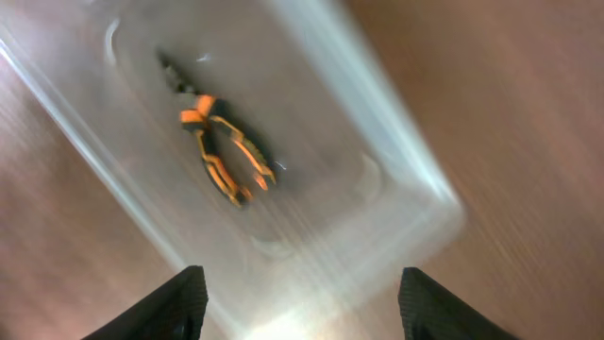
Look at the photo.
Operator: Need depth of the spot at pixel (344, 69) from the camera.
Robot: 11.4 in or so.
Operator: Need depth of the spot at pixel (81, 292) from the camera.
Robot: 12.6 in or so.
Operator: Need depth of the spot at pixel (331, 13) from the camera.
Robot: 11.2 in or so.
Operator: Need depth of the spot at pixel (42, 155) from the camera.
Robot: 11.8 in or so.
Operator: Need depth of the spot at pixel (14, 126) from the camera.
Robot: 11.6 in or so.
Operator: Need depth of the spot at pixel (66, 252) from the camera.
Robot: 12.3 in or so.
